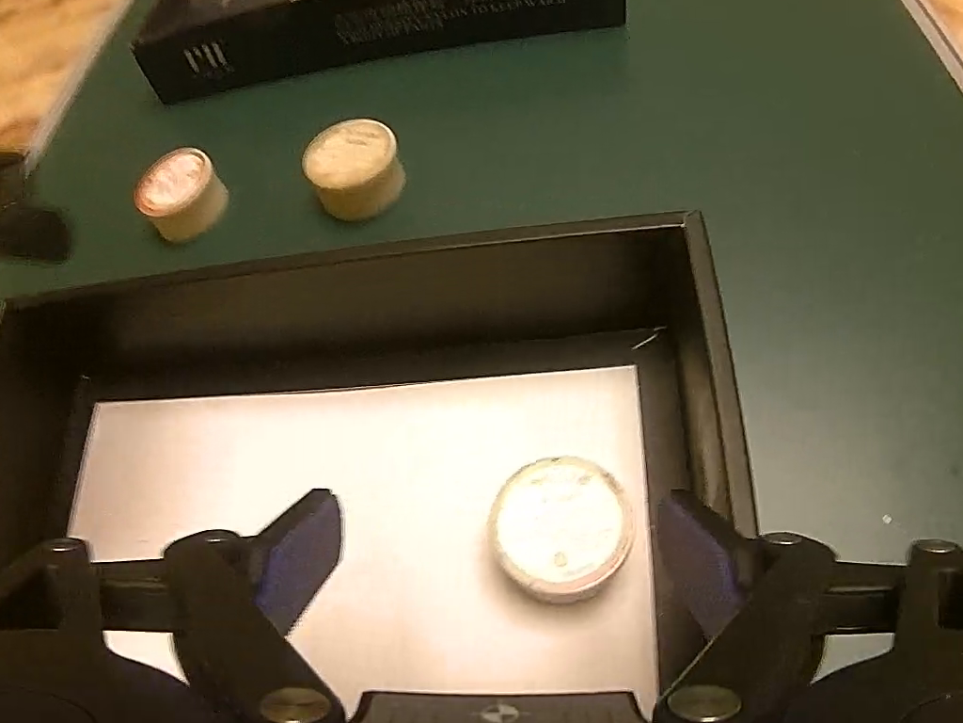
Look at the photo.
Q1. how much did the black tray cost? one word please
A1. unknown

Q2. Please tell me whether the round white labelled tin seen at 560,530 or the shallow black tray seen at 356,299 is farther from the camera.
A2. The shallow black tray

Q3. Measure the width of the round white labelled tin seen at 560,530 from the image.
A3. About 1.6 in

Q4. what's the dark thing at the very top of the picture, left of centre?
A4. it looks like a black box with some printing on its side.

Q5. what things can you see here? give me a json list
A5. ["black tray", "white sheet lining the tray", "round tub inside the tray", "two small round tubs on the table", "black box with printing", "green tabletop", "gripper fingers"]

